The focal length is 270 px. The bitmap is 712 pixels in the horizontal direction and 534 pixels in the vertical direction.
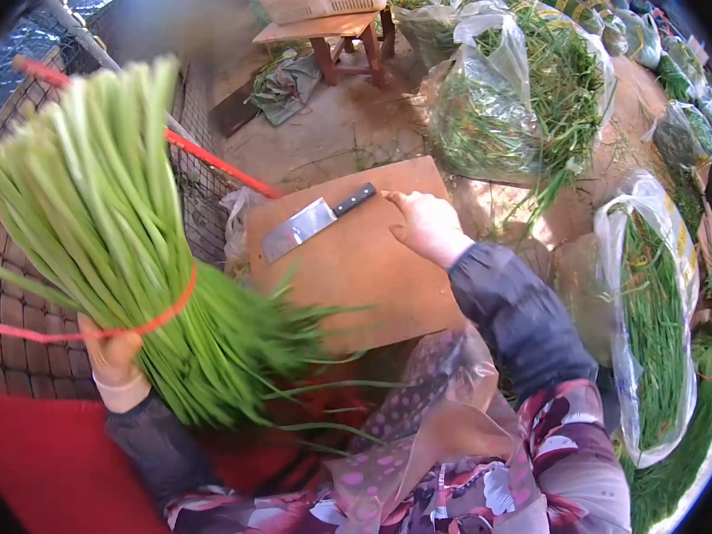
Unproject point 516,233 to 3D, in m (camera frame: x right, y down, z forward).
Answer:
(0.498, -0.103, 0.737)

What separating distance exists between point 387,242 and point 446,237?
0.241m

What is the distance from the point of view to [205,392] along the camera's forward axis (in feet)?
0.659

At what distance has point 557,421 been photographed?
0.164m

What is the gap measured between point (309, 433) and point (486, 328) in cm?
69.2

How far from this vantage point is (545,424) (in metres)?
0.176

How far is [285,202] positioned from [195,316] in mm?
453

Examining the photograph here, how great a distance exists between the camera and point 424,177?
0.551m

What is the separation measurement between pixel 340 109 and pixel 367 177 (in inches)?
25.11

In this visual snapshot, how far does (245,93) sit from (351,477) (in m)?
1.545

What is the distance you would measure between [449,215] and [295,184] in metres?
0.711

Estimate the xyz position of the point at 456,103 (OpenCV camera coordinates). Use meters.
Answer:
(0.254, -0.408, 0.562)

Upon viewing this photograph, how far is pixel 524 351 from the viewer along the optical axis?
9.17 inches

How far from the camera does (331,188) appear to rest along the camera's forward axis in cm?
57.8

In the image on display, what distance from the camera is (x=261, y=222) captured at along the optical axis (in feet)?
1.925

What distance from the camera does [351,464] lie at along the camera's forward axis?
0.255 m

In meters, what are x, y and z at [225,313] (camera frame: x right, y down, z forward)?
(-0.117, 0.042, 0.224)

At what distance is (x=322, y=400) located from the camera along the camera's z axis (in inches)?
27.50
